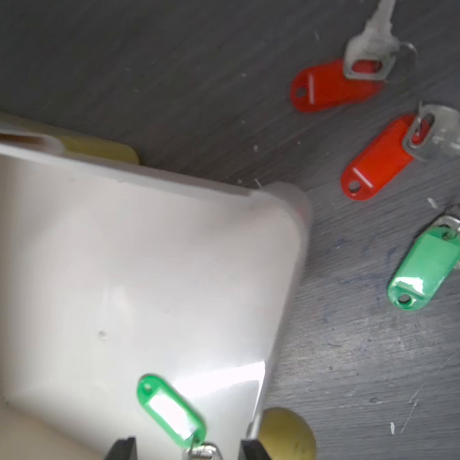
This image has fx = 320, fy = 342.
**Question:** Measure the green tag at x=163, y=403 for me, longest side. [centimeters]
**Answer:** 4.9

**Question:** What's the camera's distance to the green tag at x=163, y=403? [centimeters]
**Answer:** 18.4

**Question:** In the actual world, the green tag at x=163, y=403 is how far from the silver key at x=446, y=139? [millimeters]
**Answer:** 197

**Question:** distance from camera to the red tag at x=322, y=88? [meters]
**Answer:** 0.175

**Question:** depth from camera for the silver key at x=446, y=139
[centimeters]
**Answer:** 16.0

